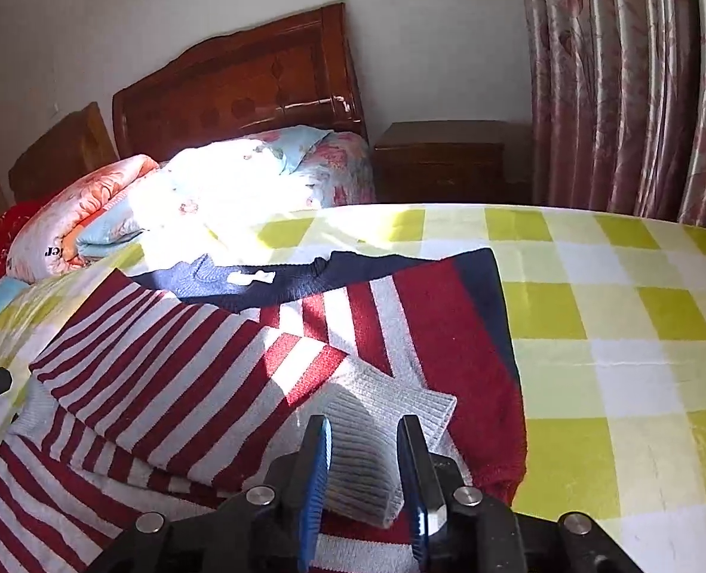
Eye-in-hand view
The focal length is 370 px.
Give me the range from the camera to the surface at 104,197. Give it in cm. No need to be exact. 109
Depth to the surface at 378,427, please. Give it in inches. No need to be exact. 6
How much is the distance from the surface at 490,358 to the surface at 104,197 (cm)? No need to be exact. 139
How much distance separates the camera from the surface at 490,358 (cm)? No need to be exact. 18
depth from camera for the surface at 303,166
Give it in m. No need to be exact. 1.20
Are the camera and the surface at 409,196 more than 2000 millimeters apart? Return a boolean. False
